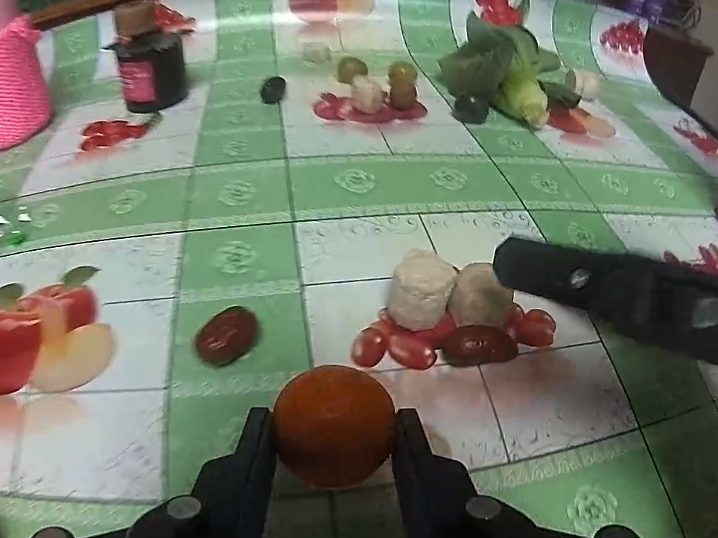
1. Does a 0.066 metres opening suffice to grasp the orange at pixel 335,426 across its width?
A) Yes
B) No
A
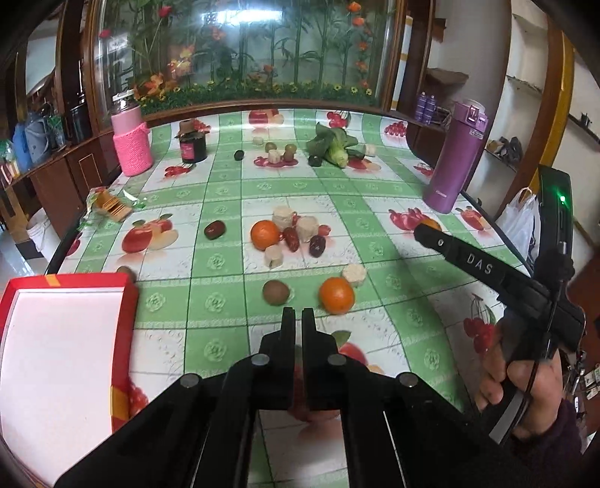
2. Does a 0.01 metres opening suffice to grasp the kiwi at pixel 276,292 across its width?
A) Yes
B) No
B
